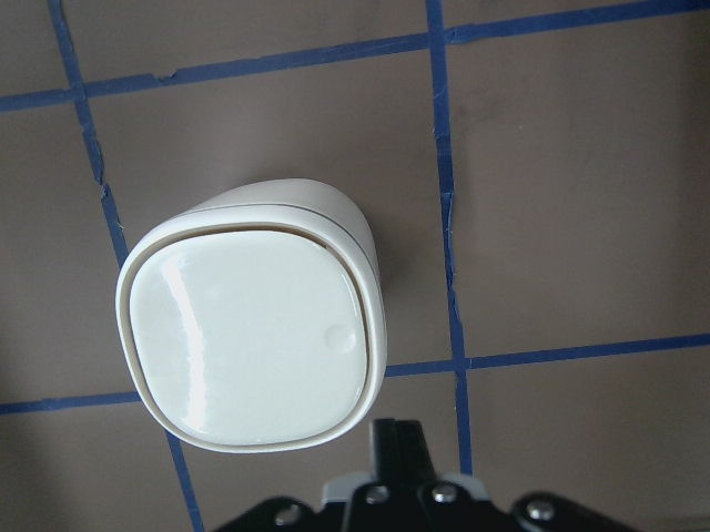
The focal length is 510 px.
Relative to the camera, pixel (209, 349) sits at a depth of 10 inches.
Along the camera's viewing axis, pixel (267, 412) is 10 inches out.
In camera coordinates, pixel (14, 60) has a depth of 13 inches.
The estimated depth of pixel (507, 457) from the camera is 17 inches.
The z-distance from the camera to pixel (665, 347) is 16 inches.
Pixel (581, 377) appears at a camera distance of 16 inches.
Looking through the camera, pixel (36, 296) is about 15 inches away.
